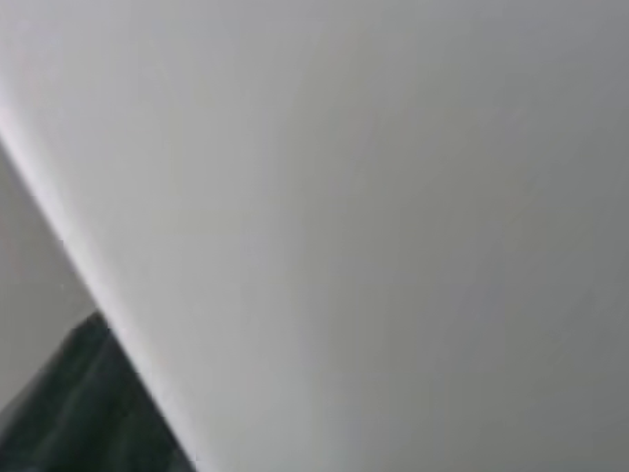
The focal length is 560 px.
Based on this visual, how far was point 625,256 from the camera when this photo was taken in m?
0.043

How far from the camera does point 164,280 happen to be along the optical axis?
0.173 ft

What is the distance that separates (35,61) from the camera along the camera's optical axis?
0.137 feet

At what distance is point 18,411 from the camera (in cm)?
6.1

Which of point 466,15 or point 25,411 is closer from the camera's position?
point 466,15

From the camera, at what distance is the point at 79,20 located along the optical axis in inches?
1.61

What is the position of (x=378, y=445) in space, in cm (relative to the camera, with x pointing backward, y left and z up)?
(-6.0, -0.7, -2.3)

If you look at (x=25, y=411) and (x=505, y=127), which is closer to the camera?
(x=505, y=127)

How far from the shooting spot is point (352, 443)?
0.059 metres

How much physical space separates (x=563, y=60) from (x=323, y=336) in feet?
0.096

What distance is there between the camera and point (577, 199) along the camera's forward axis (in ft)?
0.132

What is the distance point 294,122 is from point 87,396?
0.039 meters

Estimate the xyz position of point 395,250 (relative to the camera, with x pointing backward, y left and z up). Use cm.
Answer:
(-4.5, -0.6, -0.1)

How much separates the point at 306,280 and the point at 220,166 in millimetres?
12

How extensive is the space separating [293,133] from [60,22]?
0.059 feet

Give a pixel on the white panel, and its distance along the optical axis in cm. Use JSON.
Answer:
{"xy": [440, 209], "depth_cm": 4.2}

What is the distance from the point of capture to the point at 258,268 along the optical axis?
0.050 m
